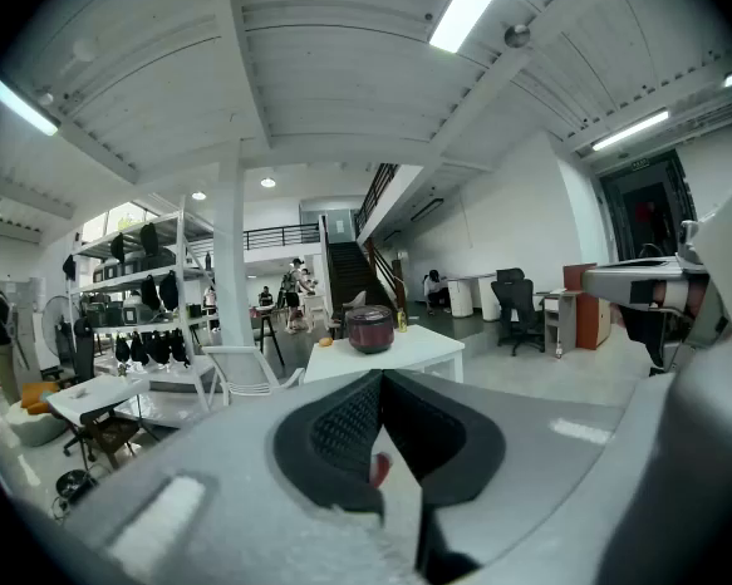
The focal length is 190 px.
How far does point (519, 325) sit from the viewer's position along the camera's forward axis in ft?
6.078

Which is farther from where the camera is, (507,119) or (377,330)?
(507,119)

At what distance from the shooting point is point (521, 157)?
5.811 ft

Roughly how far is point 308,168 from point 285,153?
19.963 ft

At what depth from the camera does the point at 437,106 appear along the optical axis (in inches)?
51.90

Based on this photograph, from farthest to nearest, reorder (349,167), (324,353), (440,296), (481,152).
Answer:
(349,167), (440,296), (481,152), (324,353)

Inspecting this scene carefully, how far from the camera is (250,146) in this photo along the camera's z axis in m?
1.525

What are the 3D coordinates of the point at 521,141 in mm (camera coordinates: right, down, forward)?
(2164, -2087, 1657)

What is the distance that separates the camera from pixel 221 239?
150.2 cm

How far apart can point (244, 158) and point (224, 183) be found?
36.2 cm

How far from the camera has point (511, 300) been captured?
6.225 feet

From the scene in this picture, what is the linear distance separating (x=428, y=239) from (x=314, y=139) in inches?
146.74

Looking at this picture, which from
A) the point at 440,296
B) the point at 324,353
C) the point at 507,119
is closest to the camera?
the point at 324,353

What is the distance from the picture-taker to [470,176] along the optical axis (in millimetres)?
2764

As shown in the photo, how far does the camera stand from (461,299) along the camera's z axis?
320.5 cm

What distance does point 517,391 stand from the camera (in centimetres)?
131.9

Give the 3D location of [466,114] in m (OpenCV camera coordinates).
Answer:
(0.999, -1.785, 1.280)

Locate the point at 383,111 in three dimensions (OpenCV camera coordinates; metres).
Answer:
(0.155, -1.830, 1.419)

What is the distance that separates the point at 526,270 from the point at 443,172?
81.72 inches

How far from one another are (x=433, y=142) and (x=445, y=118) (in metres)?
0.385

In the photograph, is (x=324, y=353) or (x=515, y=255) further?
(x=515, y=255)

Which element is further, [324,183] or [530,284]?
[324,183]

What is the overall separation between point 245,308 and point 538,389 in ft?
9.266
